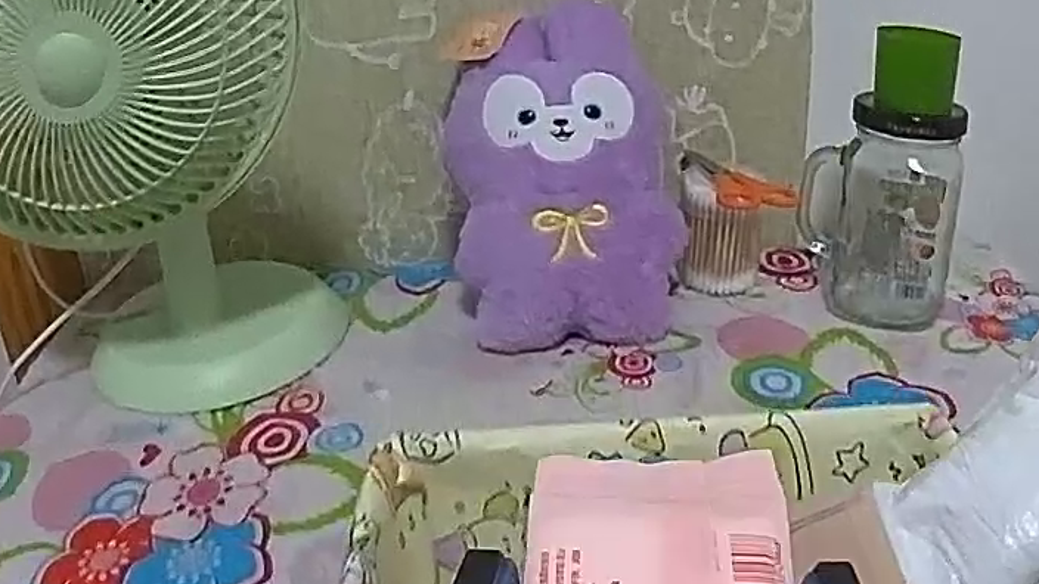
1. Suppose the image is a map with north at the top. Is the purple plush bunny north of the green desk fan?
no
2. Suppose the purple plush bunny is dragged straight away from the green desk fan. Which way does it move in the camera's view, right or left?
right
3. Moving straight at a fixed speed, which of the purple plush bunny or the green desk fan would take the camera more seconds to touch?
the purple plush bunny
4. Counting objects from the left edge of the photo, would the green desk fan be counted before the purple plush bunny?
yes
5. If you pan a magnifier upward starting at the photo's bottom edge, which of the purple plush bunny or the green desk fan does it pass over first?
the purple plush bunny
